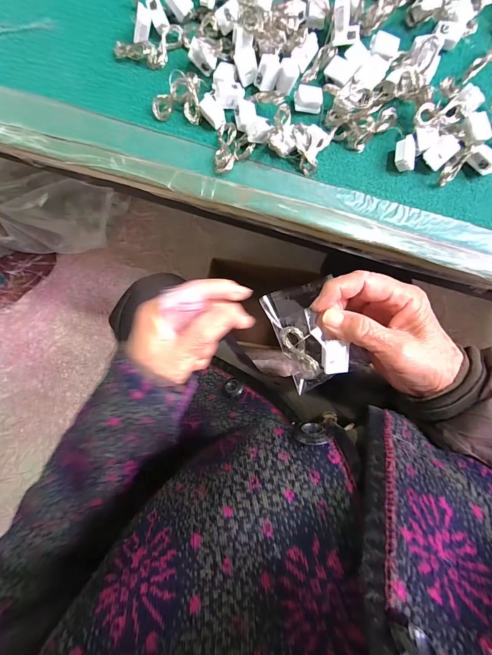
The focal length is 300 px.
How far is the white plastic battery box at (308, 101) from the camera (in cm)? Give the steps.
Endpoints: (308, 85), (308, 114)
Actual size ≈ 2.9 cm
Size in pixels = 114 - 85 = 29 px
Depth = focal length × actual size / size in pixels = 300 × 2.9 / 29 = 30.0 cm
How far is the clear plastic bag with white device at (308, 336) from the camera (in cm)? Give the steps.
Endpoints: (283, 289), (322, 383)
Actual size ≈ 8.4 cm
Size in pixels = √((322 - 283)² + (383 - 289)²) = 102 px
Depth = focal length × actual size / size in pixels = 300 × 8.4 / 102 = 24.7 cm
